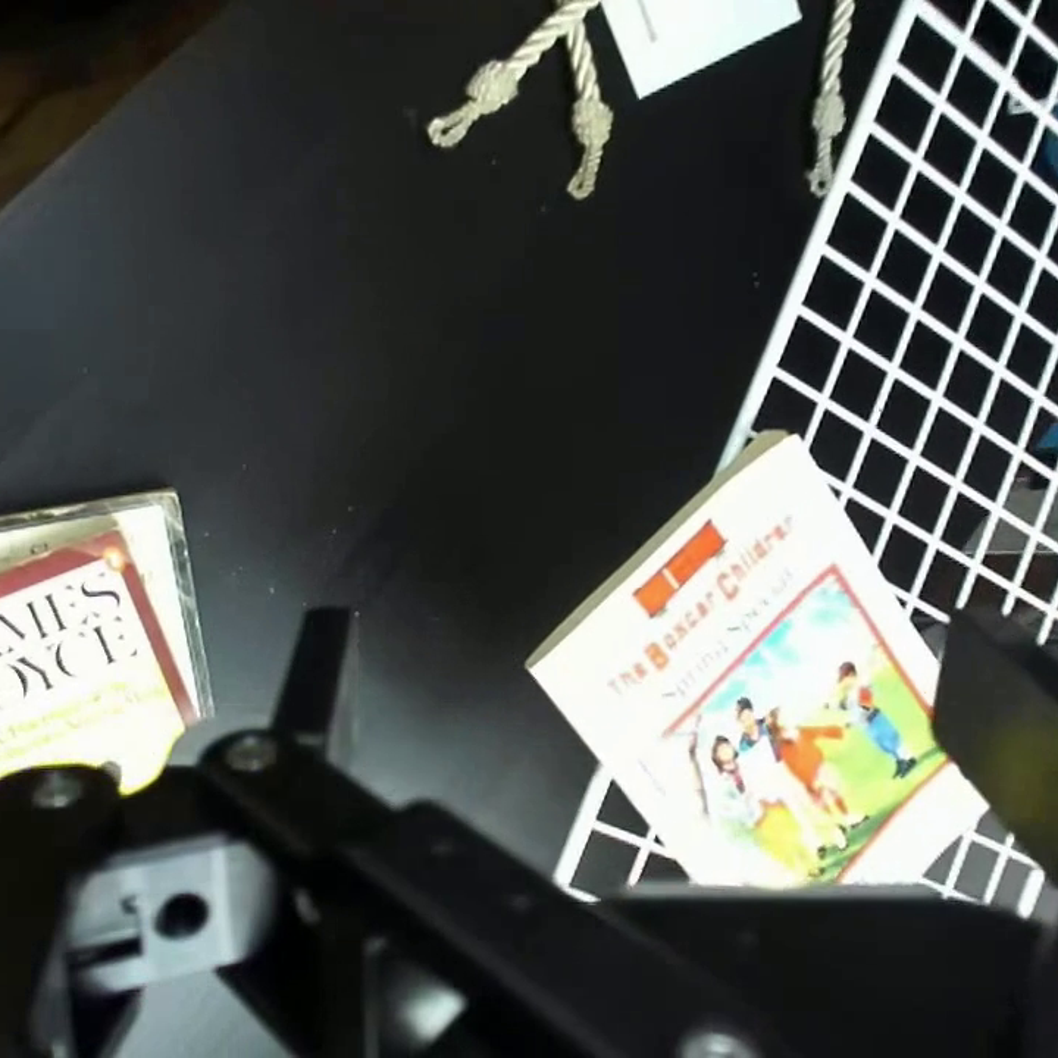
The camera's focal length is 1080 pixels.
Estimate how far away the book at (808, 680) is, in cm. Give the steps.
Actual span ≈ 13.4 cm
Endpoints: (639, 809), (901, 610)
Span in pixels = sqrt((901 - 639)^2 + (809 - 610)^2) = 329 px
Depth = focal length * actual span / span in pixels = 1080 * 13.4 / 329 = 44.0 cm
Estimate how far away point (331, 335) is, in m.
0.541
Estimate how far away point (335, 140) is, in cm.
53.4
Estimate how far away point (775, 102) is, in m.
0.637
